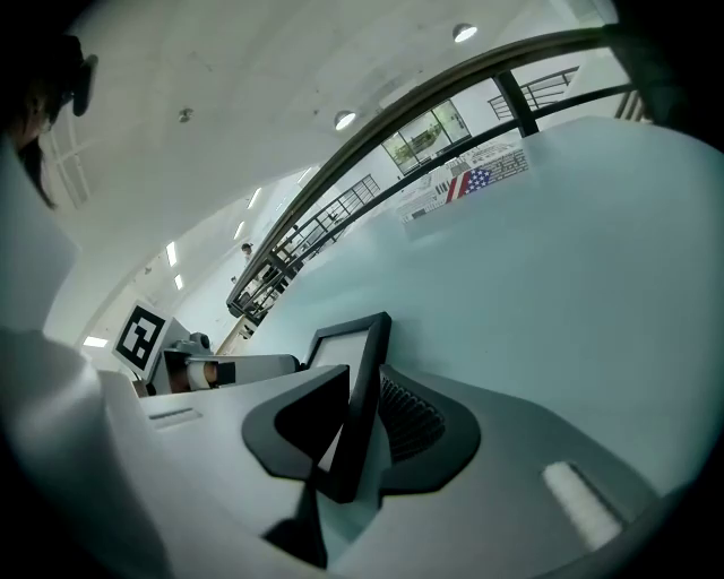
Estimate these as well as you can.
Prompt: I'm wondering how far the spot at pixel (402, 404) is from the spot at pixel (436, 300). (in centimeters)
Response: It comes to 9.6cm.

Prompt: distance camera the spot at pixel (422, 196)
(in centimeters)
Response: It's roughly 28.4cm from the lens.

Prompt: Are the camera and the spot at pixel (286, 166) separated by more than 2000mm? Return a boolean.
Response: True

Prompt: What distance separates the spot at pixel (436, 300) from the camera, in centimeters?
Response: Around 14.6cm.

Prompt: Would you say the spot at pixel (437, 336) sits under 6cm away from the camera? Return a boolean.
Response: False

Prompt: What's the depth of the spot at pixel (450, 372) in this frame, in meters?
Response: I'd estimate 0.094m.

